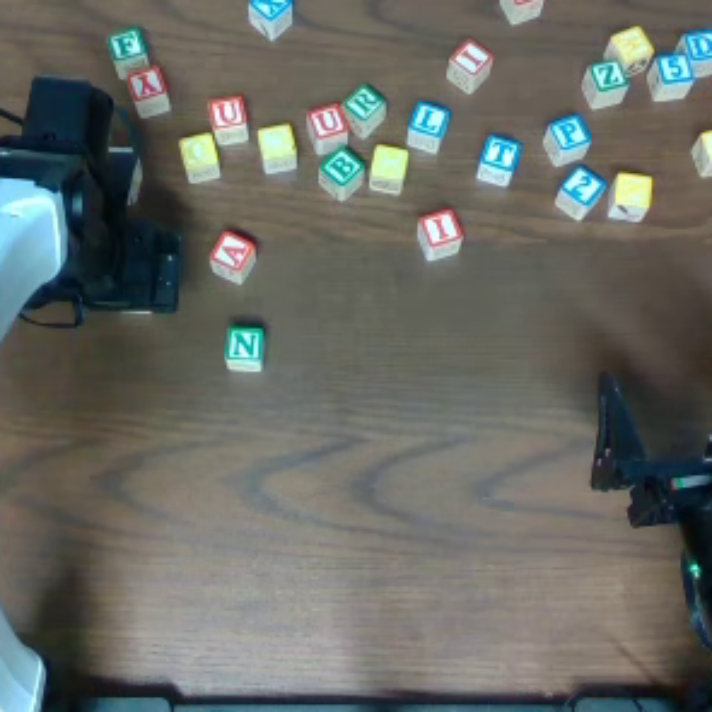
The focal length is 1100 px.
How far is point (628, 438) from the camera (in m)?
0.709
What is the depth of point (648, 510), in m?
0.710
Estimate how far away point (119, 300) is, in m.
0.827
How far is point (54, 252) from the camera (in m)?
0.641
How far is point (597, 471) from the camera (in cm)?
74.4
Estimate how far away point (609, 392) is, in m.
0.744
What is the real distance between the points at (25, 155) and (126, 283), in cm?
18.1
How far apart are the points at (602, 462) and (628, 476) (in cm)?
4.7
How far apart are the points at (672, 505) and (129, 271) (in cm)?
41.9
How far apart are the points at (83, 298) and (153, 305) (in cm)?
5.3
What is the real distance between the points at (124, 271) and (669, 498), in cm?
41.9
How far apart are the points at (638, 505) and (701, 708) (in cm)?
13.5
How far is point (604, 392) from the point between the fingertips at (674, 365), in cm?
5.4
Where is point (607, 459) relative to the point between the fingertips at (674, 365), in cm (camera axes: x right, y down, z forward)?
-5.0, 6.3, -1.4
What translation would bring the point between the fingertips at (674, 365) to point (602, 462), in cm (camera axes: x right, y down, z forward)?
-5.4, 6.5, -1.4
